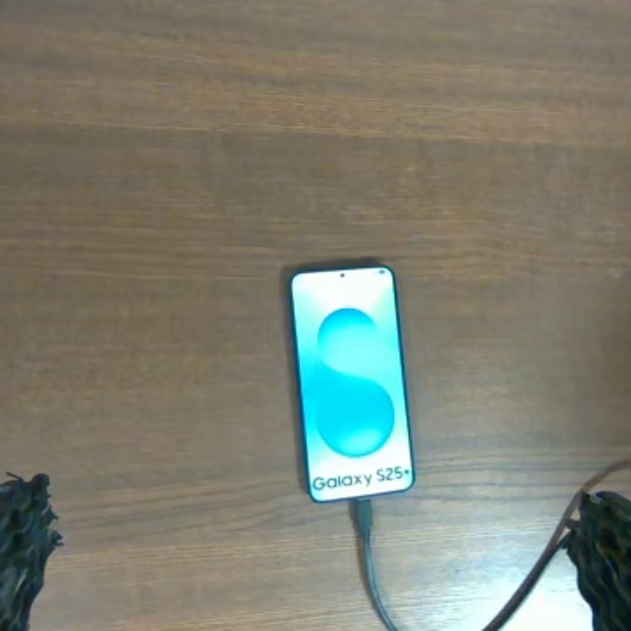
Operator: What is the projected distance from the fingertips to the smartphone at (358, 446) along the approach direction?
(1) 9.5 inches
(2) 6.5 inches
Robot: (1) 9.5 inches
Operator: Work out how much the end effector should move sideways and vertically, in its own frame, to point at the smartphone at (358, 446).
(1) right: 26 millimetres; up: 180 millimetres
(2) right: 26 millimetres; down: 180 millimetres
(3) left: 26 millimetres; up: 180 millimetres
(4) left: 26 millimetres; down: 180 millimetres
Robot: (2) right: 26 millimetres; down: 180 millimetres
